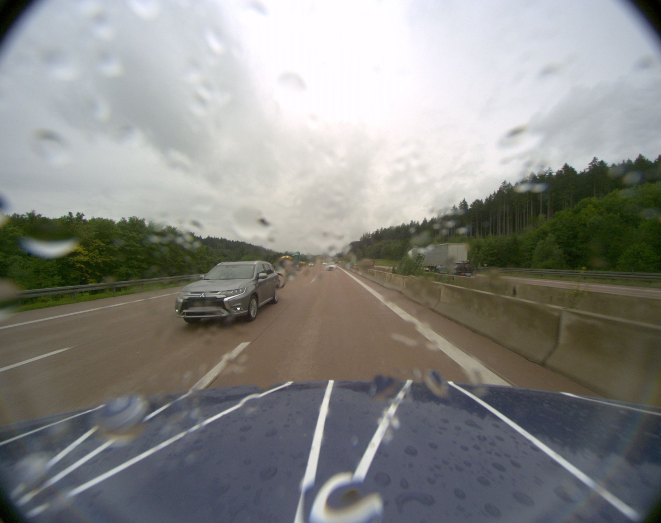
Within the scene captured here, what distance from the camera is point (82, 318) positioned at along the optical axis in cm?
807

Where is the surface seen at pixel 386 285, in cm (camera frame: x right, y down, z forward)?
(306, 120, 1307)

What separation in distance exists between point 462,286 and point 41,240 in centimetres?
5161

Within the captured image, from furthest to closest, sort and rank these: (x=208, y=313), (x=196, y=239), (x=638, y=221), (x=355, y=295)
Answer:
(x=196, y=239), (x=638, y=221), (x=355, y=295), (x=208, y=313)

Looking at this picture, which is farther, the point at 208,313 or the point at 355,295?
the point at 355,295

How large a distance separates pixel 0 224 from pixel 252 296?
130ft

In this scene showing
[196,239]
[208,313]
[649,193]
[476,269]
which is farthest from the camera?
[196,239]

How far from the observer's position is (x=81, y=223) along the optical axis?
42.2 m

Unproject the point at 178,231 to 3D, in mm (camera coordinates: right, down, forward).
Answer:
(-39277, -8357, 59503)

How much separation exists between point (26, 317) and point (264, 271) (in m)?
9.15

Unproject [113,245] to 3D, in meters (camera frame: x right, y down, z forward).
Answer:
(-38.87, -3.25, 41.24)

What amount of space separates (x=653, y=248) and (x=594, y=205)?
19749 millimetres

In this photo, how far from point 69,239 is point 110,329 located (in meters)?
50.8

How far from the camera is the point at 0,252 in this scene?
24.0 metres

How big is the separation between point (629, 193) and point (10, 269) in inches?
3482

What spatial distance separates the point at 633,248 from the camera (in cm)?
2651

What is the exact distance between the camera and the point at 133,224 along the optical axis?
163 feet

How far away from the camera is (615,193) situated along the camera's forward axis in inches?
1634

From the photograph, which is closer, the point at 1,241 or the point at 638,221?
the point at 1,241

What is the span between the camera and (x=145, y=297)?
42.3 feet

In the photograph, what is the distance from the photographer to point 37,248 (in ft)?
103

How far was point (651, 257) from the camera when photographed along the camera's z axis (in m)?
25.2

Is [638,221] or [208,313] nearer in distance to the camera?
[208,313]
